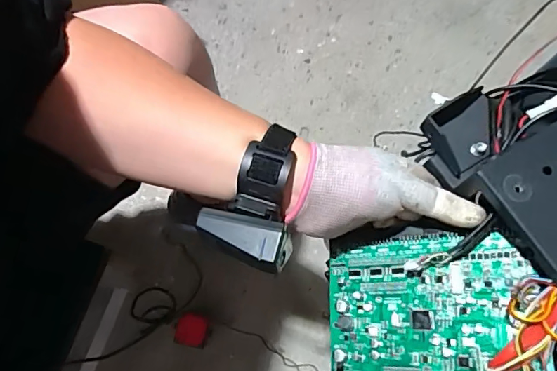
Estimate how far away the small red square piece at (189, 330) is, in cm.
81.3
